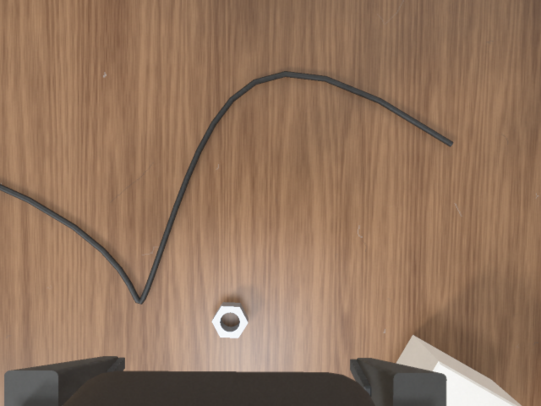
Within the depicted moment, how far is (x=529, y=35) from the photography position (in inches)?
9.29

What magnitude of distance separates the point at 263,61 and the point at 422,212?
0.115 metres

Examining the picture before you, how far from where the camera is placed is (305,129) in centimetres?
23.6

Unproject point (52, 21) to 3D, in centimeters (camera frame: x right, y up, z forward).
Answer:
(-11.1, 9.3, 23.2)

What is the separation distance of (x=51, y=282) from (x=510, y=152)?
25.1 cm

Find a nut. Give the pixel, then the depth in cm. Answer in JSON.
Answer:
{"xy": [230, 330], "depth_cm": 23.4}

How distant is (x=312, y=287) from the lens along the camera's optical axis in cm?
24.0

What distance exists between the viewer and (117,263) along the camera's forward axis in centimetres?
23.5

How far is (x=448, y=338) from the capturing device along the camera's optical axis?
0.242 m

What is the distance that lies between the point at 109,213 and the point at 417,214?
0.530 ft

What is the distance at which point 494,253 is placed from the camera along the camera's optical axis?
24.1 centimetres

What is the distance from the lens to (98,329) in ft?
0.784

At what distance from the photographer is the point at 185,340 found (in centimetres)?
24.0

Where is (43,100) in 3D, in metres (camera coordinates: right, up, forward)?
(-0.117, 0.053, 0.233)

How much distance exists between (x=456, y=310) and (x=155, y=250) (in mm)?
163
